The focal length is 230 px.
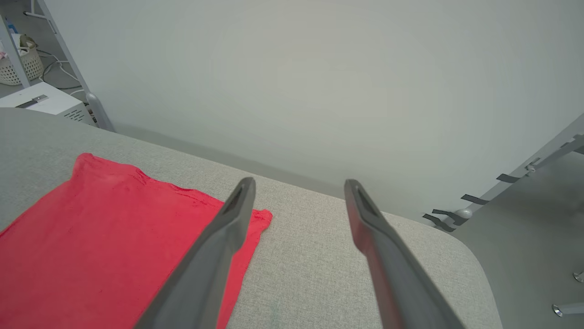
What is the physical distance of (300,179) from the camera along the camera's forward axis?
2.279ft

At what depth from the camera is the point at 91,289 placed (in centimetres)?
25.0

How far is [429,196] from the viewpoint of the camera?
1.978 ft

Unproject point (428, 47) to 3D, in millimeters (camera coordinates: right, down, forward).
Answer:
(231, -195, 371)

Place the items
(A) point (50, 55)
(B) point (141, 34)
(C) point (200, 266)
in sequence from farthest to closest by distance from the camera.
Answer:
1. (A) point (50, 55)
2. (B) point (141, 34)
3. (C) point (200, 266)

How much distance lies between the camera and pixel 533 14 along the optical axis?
0.982 feet

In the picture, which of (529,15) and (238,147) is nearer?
(529,15)

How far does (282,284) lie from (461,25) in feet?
1.531

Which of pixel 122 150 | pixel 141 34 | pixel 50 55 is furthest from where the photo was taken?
pixel 50 55

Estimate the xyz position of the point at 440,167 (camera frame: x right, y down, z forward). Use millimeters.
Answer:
(356, 8, 527)

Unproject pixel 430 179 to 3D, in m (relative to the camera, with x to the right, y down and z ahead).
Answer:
(0.352, 0.041, 0.562)

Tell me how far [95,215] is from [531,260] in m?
1.399

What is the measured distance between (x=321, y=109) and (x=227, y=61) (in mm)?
231

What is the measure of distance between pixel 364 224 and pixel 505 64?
465mm

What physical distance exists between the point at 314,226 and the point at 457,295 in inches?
9.28

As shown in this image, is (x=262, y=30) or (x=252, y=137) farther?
(x=252, y=137)

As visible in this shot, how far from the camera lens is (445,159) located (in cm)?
51.0

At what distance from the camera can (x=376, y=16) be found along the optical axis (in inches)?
14.20

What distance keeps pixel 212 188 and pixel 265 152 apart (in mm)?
287

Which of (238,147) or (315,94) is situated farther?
(238,147)

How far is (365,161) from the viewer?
22.70 inches

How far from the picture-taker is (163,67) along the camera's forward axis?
21.55 inches

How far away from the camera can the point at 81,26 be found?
528 millimetres
